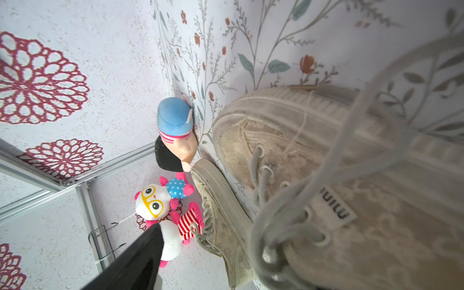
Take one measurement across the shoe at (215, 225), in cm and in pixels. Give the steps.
Actual span ≈ 10.7 cm
Endpoints: (195, 238), (242, 209)
Apparent span = √((242 − 195)² + (238 − 209)²) = 55 px
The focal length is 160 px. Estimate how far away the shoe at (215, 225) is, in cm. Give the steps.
Depth = focal length × actual span / apparent span = 160 × 10.7 / 55 = 31.1 cm
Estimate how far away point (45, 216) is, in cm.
55.0
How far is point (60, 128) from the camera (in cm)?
44.4
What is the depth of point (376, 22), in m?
0.081
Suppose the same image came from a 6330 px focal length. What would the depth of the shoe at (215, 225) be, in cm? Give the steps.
Depth = focal length × actual span / apparent span = 6330 × 10.7 / 55 = 1231.5 cm
